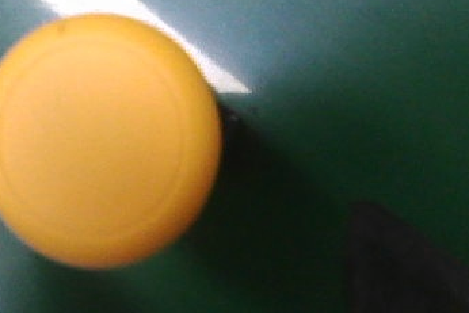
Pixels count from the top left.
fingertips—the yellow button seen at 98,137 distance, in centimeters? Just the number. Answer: 3.0
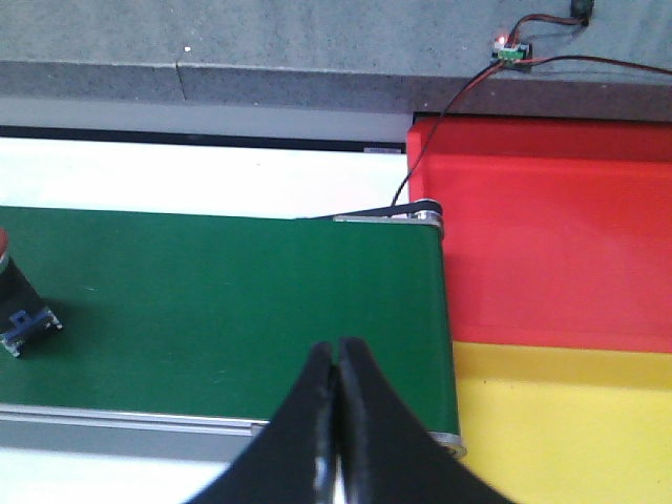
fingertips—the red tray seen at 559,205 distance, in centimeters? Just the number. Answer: 41.7
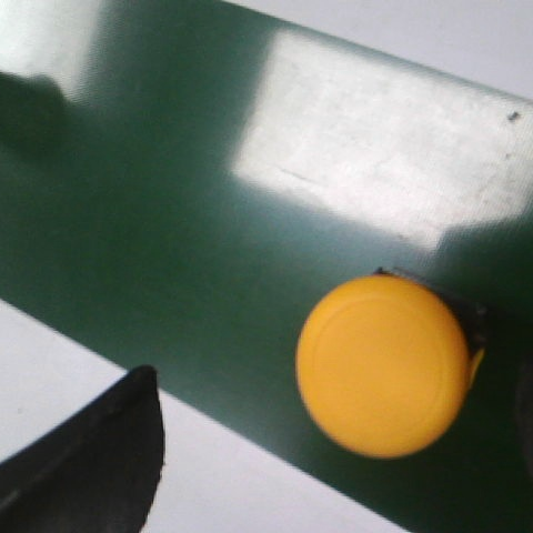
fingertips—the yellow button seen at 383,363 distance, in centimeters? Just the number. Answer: 1.1
